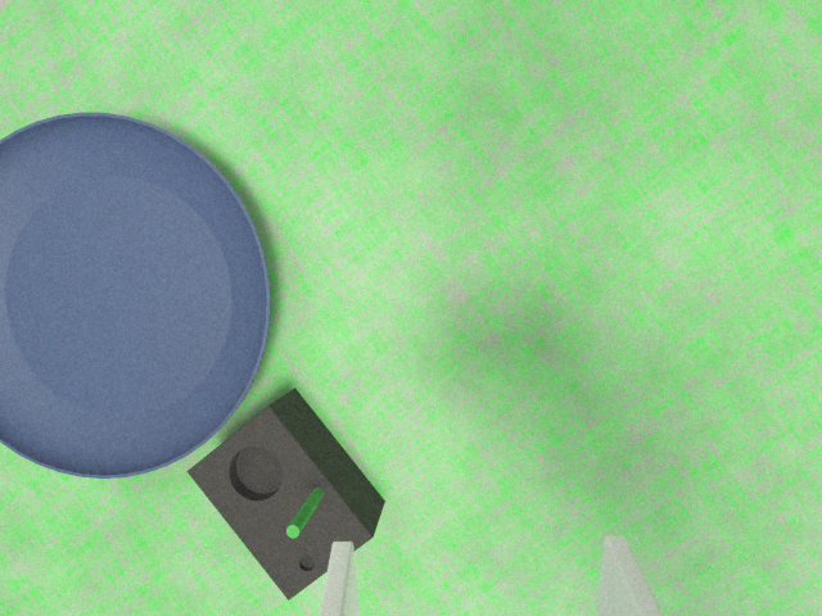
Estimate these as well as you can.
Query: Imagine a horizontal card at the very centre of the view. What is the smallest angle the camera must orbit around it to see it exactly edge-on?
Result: 84°
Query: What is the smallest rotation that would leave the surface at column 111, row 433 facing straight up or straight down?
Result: 23°
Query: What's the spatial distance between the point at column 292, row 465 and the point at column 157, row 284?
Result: 5.6 in
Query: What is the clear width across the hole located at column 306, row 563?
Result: 0.3 in
